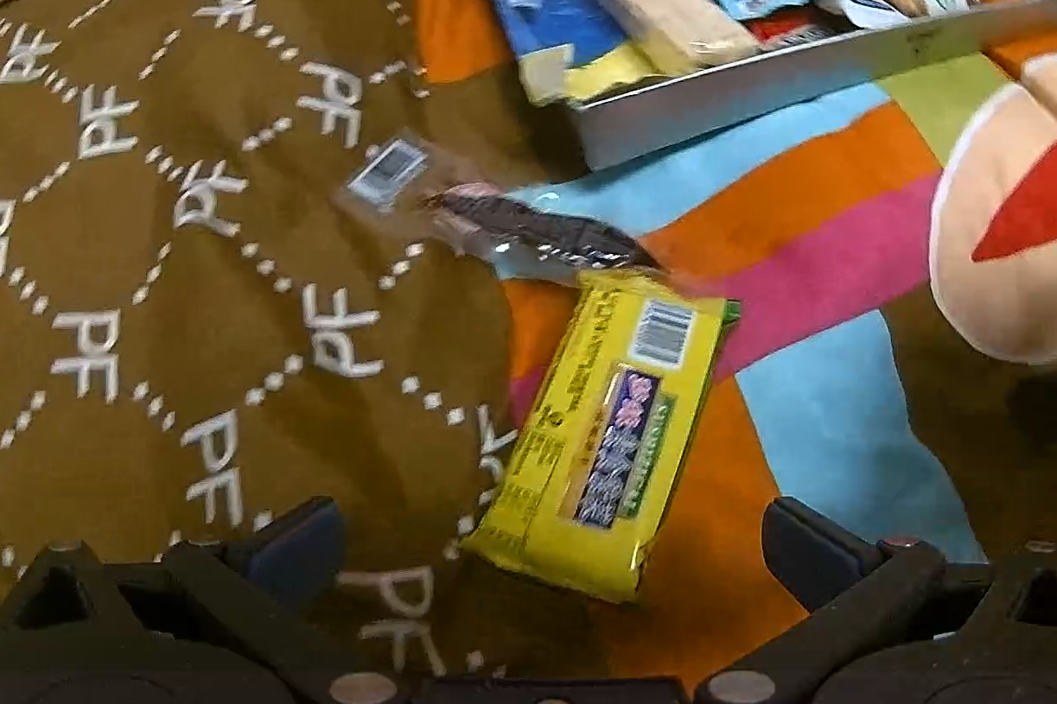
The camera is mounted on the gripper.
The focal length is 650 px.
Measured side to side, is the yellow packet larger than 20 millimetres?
yes
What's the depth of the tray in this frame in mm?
241
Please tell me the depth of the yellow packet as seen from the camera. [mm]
185
